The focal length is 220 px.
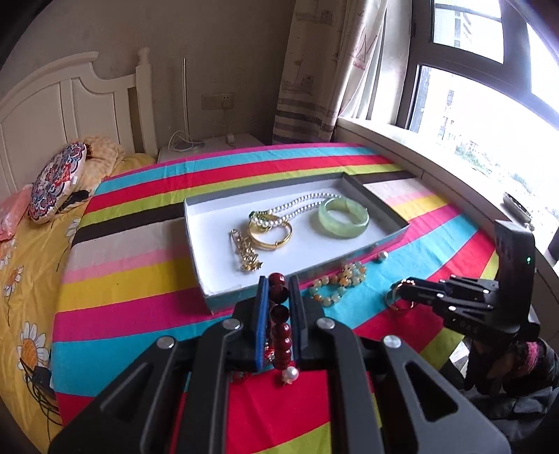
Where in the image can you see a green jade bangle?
[343,217]

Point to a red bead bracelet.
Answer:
(281, 327)

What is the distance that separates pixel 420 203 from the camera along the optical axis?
40.6 centimetres

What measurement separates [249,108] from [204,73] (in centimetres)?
33.1

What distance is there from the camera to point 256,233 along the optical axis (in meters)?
0.283

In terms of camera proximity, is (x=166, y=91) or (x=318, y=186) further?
(x=166, y=91)

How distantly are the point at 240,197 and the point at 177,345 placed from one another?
0.278m

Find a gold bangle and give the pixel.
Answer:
[270, 235]

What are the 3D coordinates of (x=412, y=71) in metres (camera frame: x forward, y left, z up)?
(0.676, -0.653, 0.776)

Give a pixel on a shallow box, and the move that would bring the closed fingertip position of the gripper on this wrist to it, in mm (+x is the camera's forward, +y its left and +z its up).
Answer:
(216,206), offset (185, 94, 71)

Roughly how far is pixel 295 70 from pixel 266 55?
0.296 metres

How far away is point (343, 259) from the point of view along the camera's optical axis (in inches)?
9.22

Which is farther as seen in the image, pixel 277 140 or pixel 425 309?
pixel 277 140

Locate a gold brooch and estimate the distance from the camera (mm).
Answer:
(246,255), 249 mm

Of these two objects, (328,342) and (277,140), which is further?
(277,140)

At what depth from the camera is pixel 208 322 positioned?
0.619 ft

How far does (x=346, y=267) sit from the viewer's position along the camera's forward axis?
242 mm

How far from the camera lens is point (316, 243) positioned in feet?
0.922

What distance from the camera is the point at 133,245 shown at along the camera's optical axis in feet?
0.831

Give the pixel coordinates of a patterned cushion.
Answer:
[55,182]

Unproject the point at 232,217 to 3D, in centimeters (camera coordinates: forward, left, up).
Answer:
(30.8, 6.7, 1.9)

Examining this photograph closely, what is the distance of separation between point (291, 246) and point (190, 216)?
15.3 cm

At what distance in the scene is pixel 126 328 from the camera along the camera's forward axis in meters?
0.165
